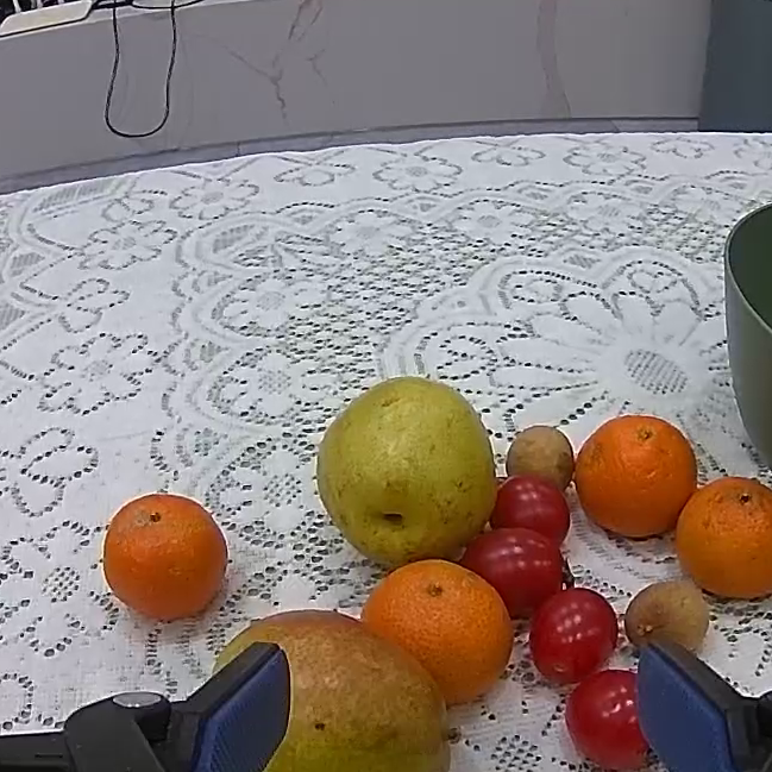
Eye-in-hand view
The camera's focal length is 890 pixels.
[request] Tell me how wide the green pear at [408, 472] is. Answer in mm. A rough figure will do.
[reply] Around 60 mm, I'd say.
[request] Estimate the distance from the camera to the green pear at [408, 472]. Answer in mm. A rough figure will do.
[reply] The depth is 282 mm.
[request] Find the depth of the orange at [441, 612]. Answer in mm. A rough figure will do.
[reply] About 261 mm.
